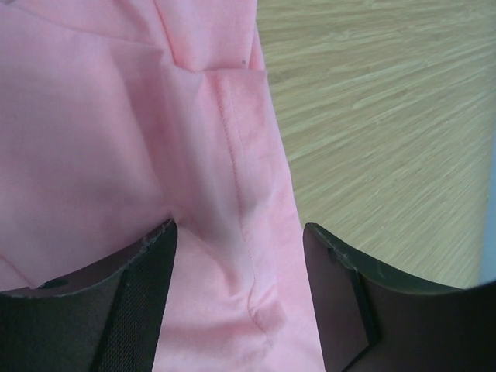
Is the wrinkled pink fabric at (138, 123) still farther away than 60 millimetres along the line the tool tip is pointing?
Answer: Nope.
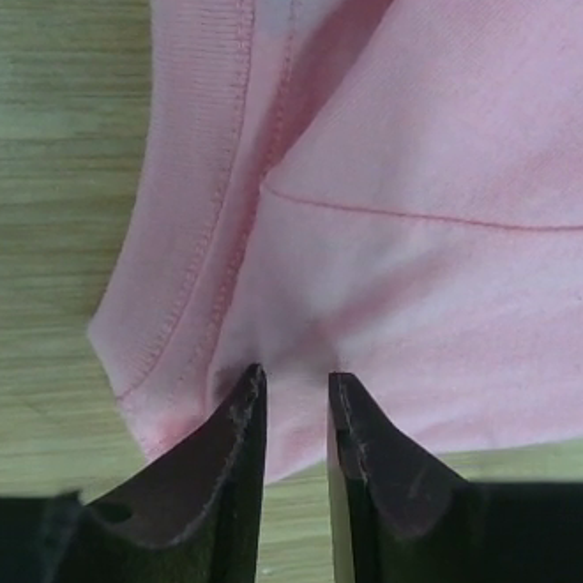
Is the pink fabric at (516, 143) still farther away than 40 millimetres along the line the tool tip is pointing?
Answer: Nope.
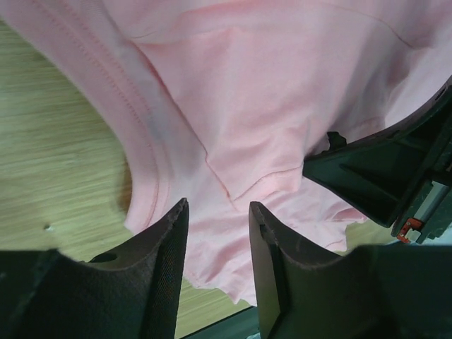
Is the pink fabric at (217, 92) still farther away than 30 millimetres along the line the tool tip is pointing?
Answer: Yep.
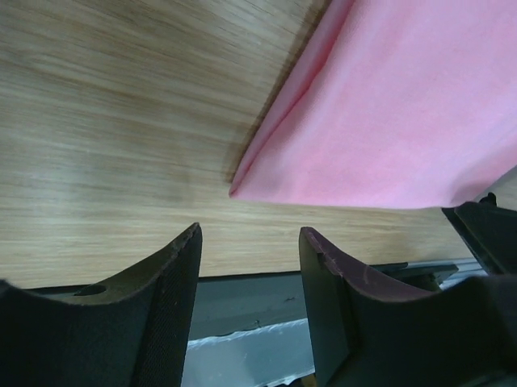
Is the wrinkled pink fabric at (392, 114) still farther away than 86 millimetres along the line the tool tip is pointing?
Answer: Nope.
